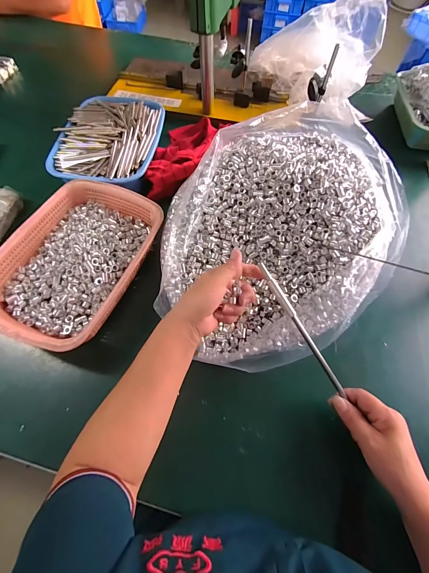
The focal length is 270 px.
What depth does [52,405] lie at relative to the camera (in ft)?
1.398

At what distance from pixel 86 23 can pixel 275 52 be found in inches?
37.79

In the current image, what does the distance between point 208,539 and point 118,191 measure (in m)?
0.502

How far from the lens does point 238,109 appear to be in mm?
689

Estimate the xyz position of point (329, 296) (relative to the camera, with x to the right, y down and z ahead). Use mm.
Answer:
(181, 10, 437)

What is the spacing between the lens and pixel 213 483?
1.342 feet

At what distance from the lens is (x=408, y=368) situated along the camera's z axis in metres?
0.457

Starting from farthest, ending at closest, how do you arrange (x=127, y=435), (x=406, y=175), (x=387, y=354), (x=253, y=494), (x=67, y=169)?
(x=406, y=175) → (x=67, y=169) → (x=387, y=354) → (x=253, y=494) → (x=127, y=435)

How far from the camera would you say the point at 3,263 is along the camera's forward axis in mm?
451

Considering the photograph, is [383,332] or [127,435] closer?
[127,435]

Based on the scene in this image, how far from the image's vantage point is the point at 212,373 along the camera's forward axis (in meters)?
0.444

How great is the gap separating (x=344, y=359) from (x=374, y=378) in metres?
0.049

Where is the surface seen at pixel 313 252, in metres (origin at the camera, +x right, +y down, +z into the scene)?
(0.166, -0.062, 0.453)

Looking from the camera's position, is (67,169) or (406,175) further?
(406,175)

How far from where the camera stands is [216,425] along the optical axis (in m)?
0.432

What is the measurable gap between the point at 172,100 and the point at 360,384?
31.22 inches

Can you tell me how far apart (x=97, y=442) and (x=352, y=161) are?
0.627m

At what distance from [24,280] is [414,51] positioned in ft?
7.458

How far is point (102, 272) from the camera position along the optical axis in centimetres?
46.6

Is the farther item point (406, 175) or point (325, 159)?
point (406, 175)

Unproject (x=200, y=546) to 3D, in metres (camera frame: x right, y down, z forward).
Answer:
(-0.012, 0.222, 0.273)

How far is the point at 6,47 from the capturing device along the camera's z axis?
938 millimetres

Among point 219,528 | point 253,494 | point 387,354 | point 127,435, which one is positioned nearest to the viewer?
point 219,528
